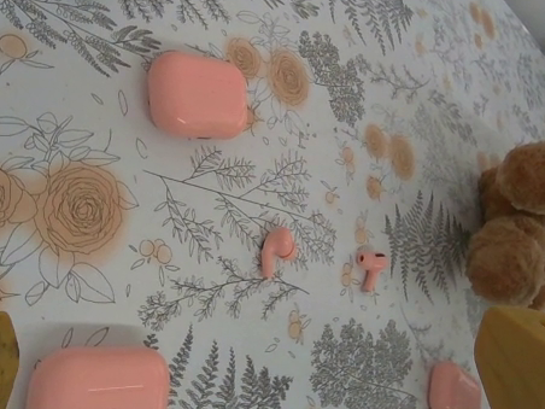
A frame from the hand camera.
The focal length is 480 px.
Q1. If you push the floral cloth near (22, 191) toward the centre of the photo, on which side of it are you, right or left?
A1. left

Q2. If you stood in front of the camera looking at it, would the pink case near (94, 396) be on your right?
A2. yes

